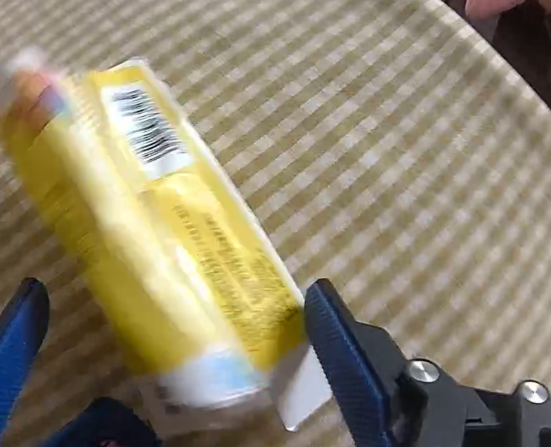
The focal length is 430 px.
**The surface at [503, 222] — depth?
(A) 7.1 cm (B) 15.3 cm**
B

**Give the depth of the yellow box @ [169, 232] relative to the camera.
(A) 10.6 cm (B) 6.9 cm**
A

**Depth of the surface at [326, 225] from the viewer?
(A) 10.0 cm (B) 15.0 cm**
B

